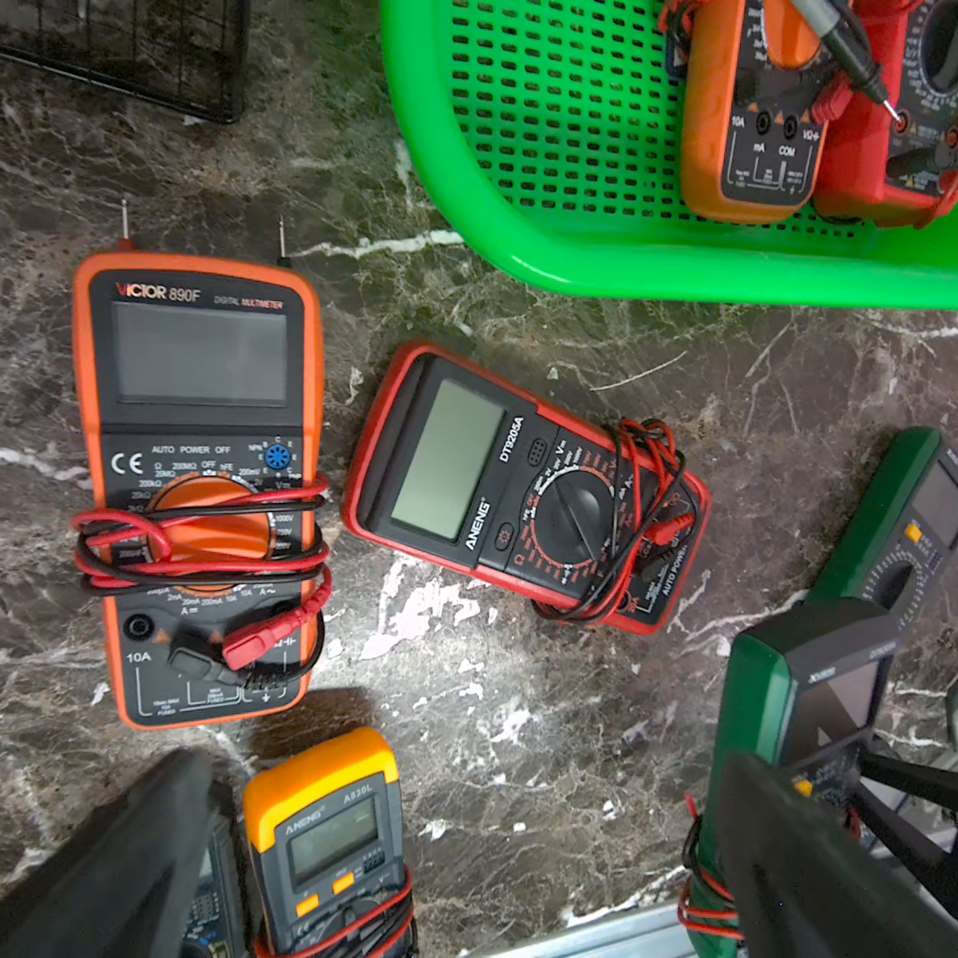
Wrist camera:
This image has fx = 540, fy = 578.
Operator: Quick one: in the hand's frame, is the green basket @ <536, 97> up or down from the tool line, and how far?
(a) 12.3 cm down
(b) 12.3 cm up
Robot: (b) 12.3 cm up
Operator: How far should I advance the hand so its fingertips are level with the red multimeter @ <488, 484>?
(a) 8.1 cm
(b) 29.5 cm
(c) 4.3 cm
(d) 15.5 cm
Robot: (d) 15.5 cm
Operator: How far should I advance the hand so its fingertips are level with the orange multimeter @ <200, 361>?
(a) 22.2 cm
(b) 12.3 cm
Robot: (b) 12.3 cm
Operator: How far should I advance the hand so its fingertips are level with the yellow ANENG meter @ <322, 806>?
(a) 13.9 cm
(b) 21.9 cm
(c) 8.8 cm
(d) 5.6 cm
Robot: (c) 8.8 cm
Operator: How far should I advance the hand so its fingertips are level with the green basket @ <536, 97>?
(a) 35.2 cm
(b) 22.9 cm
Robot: (b) 22.9 cm
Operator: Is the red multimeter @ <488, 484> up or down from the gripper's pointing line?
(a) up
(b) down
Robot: (b) down
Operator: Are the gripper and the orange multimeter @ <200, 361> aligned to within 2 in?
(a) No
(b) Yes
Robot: (a) No
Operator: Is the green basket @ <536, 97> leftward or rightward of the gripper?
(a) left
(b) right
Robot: (b) right
